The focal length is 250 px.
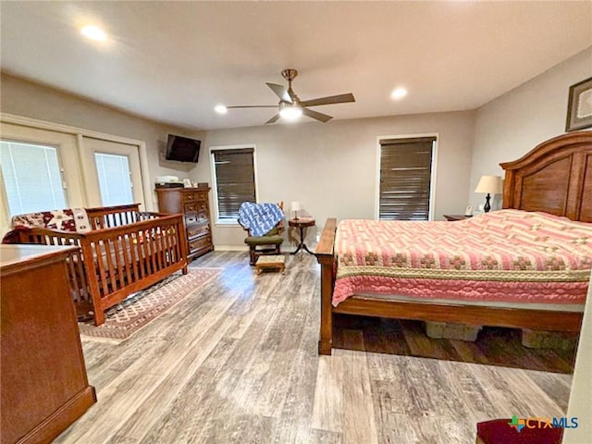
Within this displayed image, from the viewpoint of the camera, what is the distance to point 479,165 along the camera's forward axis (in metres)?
3.96

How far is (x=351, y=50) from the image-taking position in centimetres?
215

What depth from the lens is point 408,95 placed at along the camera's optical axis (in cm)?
333

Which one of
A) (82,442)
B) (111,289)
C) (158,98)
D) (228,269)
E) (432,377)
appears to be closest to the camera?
(82,442)

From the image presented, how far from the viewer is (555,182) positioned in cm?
243

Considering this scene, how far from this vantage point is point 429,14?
5.58ft

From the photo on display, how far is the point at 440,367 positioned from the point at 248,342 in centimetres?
151

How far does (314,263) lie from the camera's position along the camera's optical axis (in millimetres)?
4246

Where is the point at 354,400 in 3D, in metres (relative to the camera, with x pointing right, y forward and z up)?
(0.37, 1.57, -1.12)

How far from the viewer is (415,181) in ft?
14.7

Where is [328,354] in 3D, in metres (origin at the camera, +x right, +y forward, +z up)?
(0.26, 2.00, -1.06)

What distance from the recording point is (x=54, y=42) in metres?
1.93

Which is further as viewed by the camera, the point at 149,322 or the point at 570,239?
the point at 149,322

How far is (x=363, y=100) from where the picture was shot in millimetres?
3469

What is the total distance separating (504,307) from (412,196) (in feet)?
9.91

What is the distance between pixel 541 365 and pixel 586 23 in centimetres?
255

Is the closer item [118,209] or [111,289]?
[111,289]

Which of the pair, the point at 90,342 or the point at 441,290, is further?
the point at 90,342

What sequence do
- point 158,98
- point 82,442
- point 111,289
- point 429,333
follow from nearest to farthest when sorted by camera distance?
point 82,442 < point 429,333 < point 111,289 < point 158,98

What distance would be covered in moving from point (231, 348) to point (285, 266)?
2013 mm

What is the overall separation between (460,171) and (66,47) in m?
5.20

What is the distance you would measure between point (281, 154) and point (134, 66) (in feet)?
9.16

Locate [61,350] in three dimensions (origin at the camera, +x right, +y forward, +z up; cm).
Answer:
(-133, 142, -73)
